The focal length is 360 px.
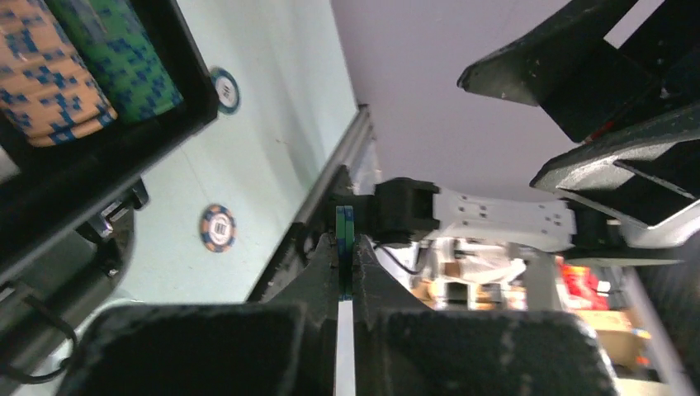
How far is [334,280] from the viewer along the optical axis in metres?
0.096

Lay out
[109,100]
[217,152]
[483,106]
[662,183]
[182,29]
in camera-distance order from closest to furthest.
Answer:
1. [662,183]
2. [109,100]
3. [182,29]
4. [217,152]
5. [483,106]

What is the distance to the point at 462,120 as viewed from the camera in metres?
0.704

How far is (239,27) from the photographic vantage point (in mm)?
350

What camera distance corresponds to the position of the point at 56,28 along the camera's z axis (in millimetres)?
155

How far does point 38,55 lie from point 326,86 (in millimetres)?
430

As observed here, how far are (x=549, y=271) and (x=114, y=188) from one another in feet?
3.526

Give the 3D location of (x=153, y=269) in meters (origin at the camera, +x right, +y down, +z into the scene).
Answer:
(-0.138, 0.049, 0.244)

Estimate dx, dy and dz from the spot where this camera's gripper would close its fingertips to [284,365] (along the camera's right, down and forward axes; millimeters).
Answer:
(-5, -4, -117)

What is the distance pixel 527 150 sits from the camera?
0.710 metres

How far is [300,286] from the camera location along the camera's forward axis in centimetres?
9.0

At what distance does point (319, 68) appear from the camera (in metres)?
0.530

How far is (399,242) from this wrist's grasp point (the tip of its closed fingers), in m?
0.305

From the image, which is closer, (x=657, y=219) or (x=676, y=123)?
(x=676, y=123)

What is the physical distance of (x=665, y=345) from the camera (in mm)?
2925

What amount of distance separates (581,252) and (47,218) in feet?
1.759

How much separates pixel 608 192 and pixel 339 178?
408 mm

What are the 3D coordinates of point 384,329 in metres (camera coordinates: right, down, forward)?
(0.003, 0.013, 0.036)

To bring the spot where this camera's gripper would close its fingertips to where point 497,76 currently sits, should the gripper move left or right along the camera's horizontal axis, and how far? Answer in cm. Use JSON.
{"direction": "right", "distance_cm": 8.5}

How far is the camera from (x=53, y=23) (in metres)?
0.153

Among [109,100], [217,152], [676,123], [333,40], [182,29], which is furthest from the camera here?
[333,40]

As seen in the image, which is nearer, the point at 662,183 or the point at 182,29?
the point at 662,183

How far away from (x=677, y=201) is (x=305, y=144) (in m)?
0.382

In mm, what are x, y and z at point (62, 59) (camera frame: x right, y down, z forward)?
(-127, -61, 154)

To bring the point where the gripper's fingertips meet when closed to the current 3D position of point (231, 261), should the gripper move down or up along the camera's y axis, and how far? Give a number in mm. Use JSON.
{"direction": "down", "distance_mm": 38}

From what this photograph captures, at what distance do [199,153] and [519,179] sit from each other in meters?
0.669
